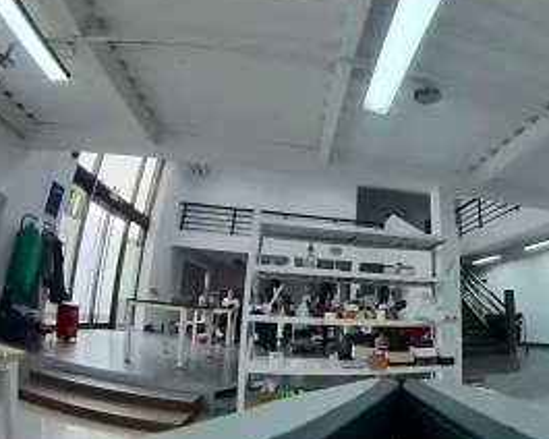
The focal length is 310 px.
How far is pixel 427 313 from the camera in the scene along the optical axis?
242.5 cm

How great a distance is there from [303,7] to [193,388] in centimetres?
322.5

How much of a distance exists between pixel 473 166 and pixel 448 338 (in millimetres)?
2046

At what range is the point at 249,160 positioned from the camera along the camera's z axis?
3.465 m

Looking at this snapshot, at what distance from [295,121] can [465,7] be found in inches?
72.85

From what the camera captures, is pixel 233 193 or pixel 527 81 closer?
pixel 527 81

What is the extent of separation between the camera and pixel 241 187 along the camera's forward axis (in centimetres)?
542.1

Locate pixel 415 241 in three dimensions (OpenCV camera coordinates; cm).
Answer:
(134.9, 21.4, 280.7)

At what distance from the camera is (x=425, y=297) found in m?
2.487

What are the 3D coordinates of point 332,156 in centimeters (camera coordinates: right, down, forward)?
(61.6, -70.7, 340.5)

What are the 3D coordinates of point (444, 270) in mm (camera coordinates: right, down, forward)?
(1674, 525, 2774)

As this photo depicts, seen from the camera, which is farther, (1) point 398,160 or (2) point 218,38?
(1) point 398,160

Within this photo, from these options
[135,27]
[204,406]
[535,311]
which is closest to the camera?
[135,27]

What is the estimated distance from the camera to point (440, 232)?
10.049 feet

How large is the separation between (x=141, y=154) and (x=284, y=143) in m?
1.601

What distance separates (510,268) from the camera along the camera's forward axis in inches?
182.49

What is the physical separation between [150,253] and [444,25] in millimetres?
4893

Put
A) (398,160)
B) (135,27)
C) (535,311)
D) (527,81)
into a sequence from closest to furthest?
(527,81), (135,27), (398,160), (535,311)

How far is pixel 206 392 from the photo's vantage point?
110.48 inches

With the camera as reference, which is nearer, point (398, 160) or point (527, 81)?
point (527, 81)

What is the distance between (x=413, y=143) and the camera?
9.674 feet

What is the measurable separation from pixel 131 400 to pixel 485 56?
3998 millimetres

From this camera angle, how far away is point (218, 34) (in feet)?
7.022
